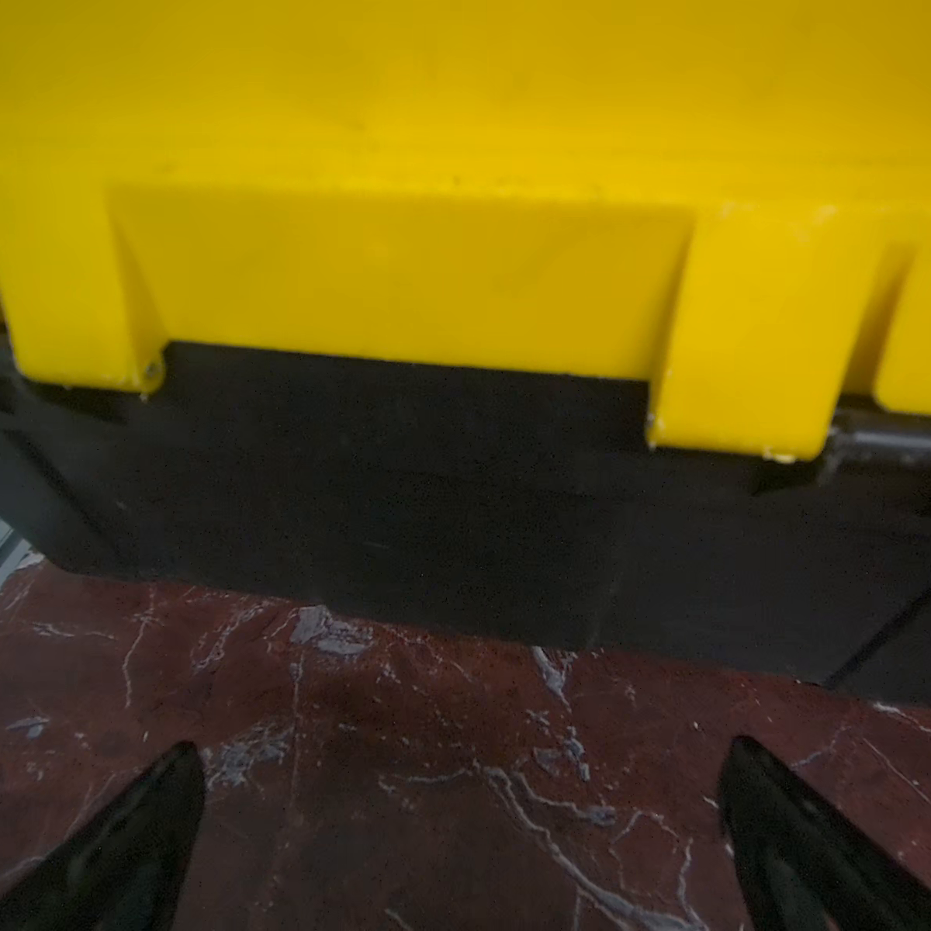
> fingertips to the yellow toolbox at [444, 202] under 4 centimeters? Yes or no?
no
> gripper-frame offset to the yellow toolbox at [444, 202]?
left 0.2 centimeters, up 8.6 centimeters, forward 1.2 centimeters
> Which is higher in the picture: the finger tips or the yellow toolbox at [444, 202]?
the yellow toolbox at [444, 202]
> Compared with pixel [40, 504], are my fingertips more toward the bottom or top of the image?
bottom
